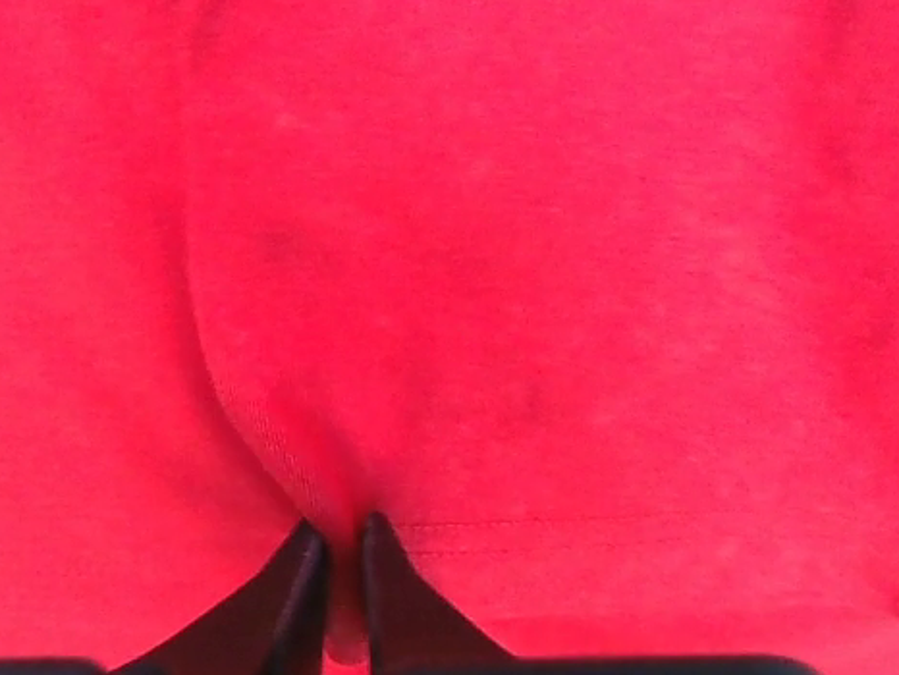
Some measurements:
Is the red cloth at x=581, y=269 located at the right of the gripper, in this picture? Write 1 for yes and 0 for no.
1
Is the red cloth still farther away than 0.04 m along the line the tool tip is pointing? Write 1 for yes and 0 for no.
0
